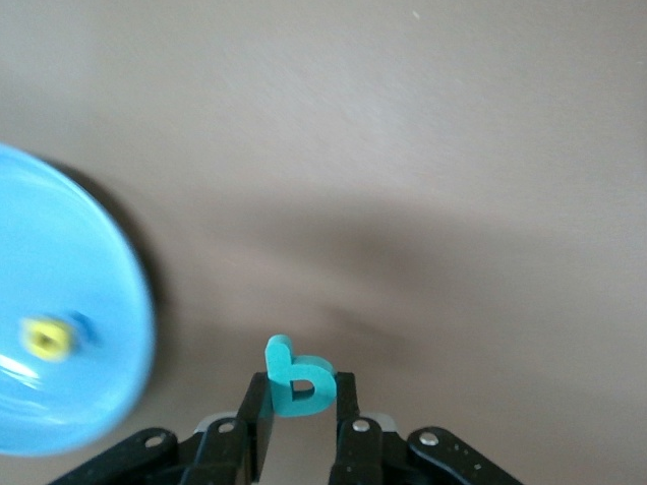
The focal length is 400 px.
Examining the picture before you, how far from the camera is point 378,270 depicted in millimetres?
235

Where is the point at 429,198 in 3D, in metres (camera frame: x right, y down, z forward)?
(0.061, -0.025, 0.224)

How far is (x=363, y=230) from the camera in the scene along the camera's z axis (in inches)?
9.11

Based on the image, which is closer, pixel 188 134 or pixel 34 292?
pixel 188 134

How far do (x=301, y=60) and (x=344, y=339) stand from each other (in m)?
0.165

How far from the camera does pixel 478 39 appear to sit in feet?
0.674

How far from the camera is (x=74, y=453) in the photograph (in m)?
0.283

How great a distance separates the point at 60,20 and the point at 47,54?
0.067ft

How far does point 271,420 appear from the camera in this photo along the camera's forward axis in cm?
15.4

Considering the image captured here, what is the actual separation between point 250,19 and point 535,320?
0.237m

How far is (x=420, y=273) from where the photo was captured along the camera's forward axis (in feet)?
0.764

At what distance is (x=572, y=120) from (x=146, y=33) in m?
0.239

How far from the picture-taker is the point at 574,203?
0.216 meters

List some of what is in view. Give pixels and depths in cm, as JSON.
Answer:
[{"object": "blue plate", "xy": [70, 243], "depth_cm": 24.5}]

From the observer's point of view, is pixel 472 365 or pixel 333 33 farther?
pixel 472 365

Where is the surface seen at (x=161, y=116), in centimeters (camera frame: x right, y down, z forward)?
(-9.5, -7.4, 23.1)

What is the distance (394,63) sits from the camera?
21.2 cm
